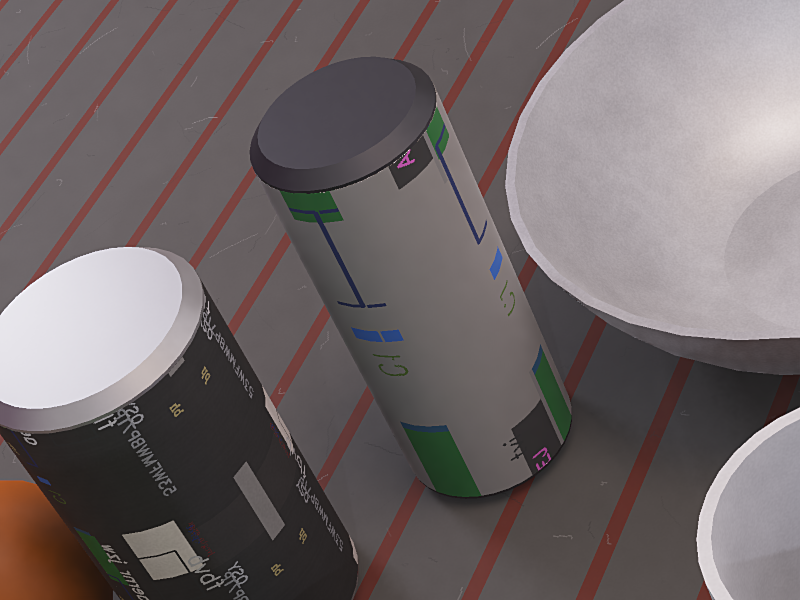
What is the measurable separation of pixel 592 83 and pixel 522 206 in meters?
0.069

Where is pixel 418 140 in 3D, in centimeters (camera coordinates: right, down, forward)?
(0.5, -4.1, 50.0)

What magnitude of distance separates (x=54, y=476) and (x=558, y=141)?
0.671ft

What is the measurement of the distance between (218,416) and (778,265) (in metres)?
0.196

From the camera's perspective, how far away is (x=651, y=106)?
0.637 metres

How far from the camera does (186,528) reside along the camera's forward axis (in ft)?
1.682

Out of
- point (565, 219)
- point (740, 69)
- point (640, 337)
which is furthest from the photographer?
point (740, 69)

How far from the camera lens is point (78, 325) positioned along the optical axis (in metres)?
0.506

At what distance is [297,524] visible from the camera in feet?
1.767

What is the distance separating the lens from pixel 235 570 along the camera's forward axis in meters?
0.527

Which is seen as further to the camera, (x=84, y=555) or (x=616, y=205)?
(x=616, y=205)

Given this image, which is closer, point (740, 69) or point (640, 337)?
point (640, 337)

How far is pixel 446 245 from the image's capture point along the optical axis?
1.700ft

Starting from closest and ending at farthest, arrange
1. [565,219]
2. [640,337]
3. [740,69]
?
[640,337]
[565,219]
[740,69]

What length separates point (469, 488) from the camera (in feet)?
1.885

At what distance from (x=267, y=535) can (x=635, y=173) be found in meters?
0.184

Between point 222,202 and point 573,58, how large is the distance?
172 millimetres

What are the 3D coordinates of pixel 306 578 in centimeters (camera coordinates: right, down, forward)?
(-2.6, 7.8, 54.5)

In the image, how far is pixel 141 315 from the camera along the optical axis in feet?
1.639

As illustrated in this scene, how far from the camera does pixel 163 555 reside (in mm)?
518

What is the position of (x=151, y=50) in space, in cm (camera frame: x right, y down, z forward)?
(-10.7, -10.8, 83.6)

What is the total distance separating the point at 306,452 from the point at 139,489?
0.128 m

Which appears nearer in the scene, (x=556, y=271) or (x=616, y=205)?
(x=556, y=271)
